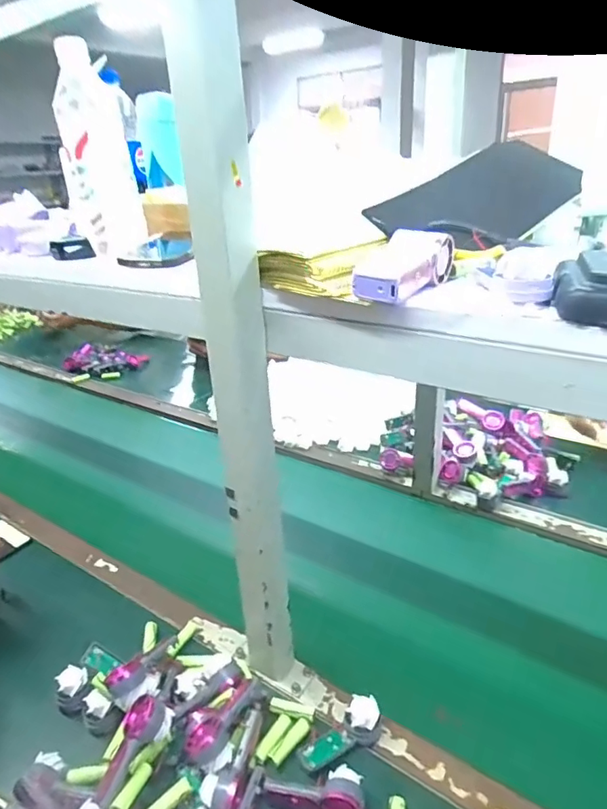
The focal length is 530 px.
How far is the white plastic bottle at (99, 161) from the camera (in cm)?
59.7
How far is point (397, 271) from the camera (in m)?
0.393
